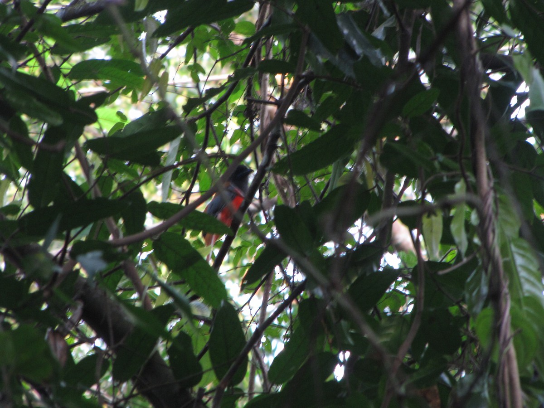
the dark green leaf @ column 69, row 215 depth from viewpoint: 126 cm
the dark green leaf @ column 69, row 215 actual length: 16 cm
